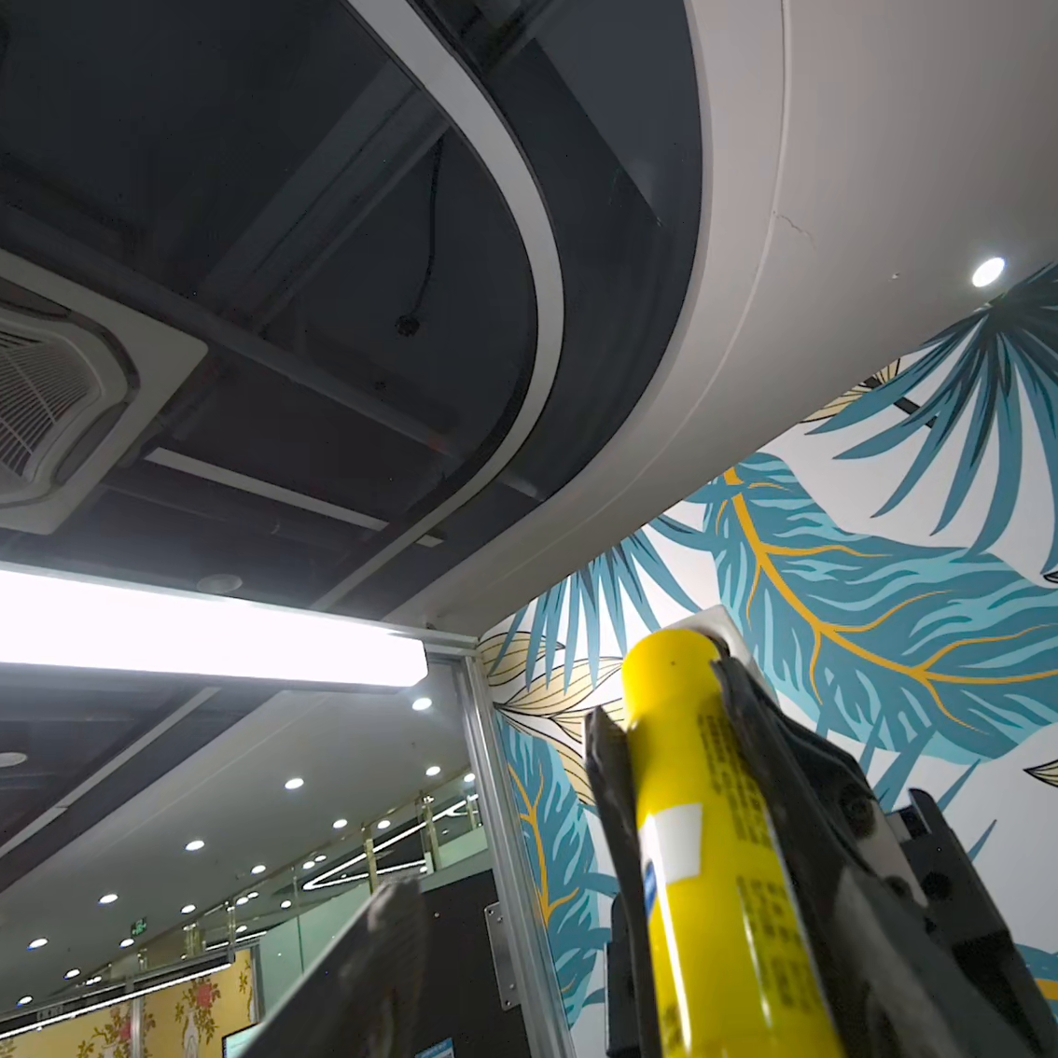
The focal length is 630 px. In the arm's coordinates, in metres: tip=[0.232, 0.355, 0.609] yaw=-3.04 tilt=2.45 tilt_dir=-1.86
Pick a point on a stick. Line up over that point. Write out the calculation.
Stick: at (712, 873)
Where the gripper would land: (640, 956)
Error right in the picture ≈ 0.013 m
Error up in the picture ≈ -0.001 m
Picture right, in the arm's axes = (cos(yaw), sin(yaw)) = (cos(-3.04), sin(-3.04)) = (-0.995, -0.101)
Picture up, in the arm's axes = (-sin(yaw), cos(yaw)) = (0.101, -0.995)
Move = error right · picture right + error up · picture up = 0.013 · (-0.995, -0.101) + (-0.001) · (0.101, -0.995) = (-0.013, 0.000) m
Goal = tip + move = (0.232, 0.355) + (-0.013, 0.000) = (0.219, 0.355) m
Length of the move = √((-0.013)² + 0.000²) = 0.013 m
Lined up already (within 0.02 m)? 0.013 < 0.02, so yes
